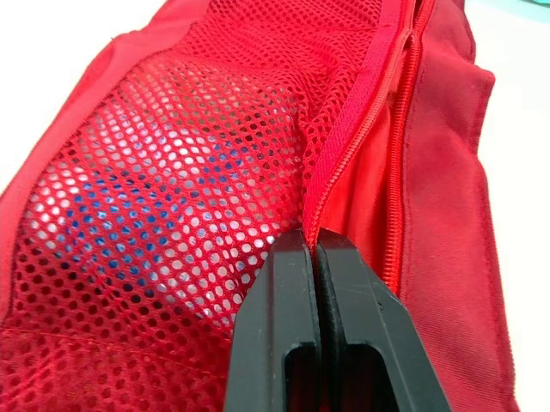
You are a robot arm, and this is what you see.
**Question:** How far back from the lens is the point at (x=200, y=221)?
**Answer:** That's 97 mm.

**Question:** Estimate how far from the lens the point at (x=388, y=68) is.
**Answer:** 118 mm from the camera.

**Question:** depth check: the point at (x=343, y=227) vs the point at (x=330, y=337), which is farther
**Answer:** The point at (x=343, y=227), I'd say.

